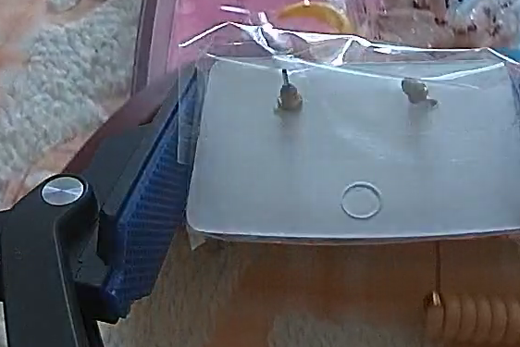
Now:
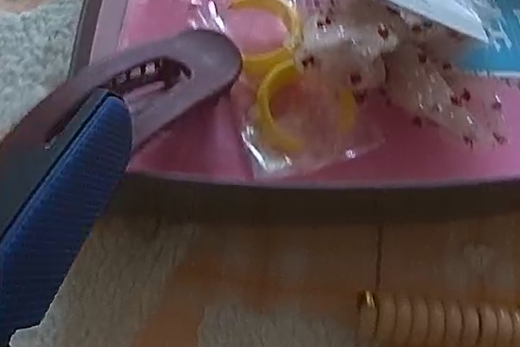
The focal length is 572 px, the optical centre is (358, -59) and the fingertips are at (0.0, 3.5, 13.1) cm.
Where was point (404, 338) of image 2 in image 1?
[468, 335]
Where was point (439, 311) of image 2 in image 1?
[500, 307]
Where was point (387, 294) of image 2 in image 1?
[451, 293]
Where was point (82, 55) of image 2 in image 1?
[142, 66]
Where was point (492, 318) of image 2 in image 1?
out of view
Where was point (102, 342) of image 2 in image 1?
out of view
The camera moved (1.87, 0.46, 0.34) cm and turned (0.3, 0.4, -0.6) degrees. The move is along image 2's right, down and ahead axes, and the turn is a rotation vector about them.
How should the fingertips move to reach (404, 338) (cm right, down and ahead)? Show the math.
In image 1: (468, 335)
Lens distortion: too large to triangulate
Depth by eye: about 14.4 cm
Right of the camera: about 1.4 cm
Down from the camera: about 12.2 cm
Offset = (right, down, depth) - fingertips = (1.4, 12.2, 14.4) - (0.0, 3.5, 13.1) = (1.4, 8.7, 1.3) cm
Between the fingers? no
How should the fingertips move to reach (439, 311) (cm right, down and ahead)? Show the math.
In image 1: (500, 307)
Lens distortion: too large to triangulate
Depth by eye: about 14.9 cm
Right of the camera: about 2.5 cm
Down from the camera: about 11.5 cm
Offset = (right, down, depth) - fingertips = (2.5, 11.5, 14.9) - (0.0, 3.5, 13.1) = (2.5, 8.0, 1.8) cm
Between the fingers? no
